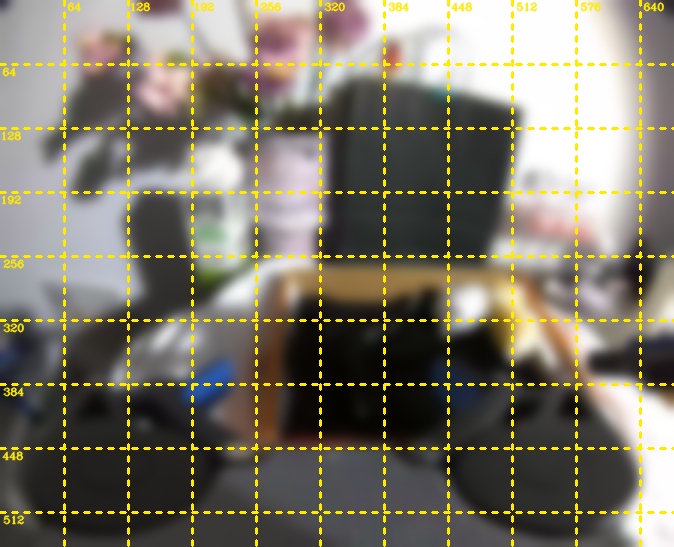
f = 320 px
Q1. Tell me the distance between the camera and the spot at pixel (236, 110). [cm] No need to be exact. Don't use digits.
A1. thirty-four centimetres

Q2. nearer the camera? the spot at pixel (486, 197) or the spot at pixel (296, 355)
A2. the spot at pixel (296, 355)

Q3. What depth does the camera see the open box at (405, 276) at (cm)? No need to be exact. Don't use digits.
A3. thirty-eight centimetres

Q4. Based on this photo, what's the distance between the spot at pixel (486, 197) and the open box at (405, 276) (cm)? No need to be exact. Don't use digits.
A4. eighteen centimetres

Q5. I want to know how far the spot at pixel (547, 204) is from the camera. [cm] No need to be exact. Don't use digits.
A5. forty-eight centimetres

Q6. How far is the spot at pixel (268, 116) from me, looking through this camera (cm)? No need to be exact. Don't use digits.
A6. thirty-seven centimetres

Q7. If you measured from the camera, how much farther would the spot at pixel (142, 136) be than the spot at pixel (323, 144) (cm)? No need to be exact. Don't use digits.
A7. seven centimetres

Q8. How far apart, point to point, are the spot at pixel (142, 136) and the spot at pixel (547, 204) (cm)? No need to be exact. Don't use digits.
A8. seventy-eight centimetres

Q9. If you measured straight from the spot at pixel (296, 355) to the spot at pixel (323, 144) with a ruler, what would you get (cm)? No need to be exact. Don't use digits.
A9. twenty-eight centimetres

